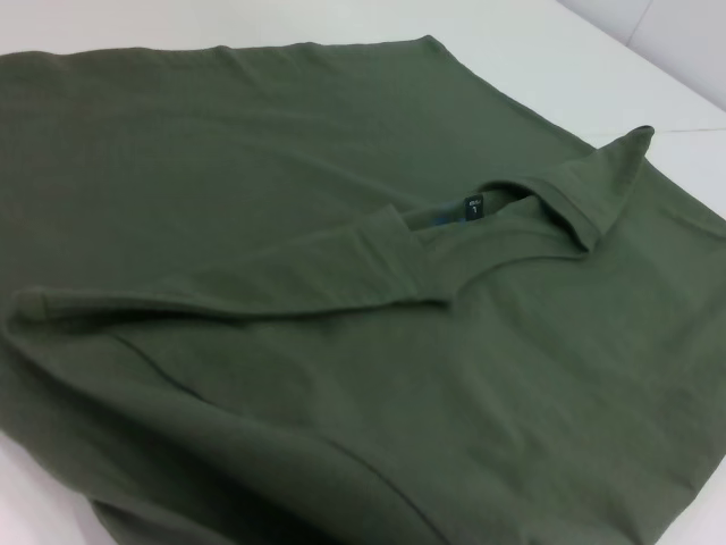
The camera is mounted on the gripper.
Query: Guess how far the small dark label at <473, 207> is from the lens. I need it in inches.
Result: 17.5 in.
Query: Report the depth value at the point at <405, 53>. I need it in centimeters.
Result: 62.3 cm from the camera.
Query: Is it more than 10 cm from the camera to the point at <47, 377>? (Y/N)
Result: Y
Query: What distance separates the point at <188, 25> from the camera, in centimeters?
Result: Close to 52.2 cm.
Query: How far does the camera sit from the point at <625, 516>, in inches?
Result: Roughly 11.2 in from the viewpoint.
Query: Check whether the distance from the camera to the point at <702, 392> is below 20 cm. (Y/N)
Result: N
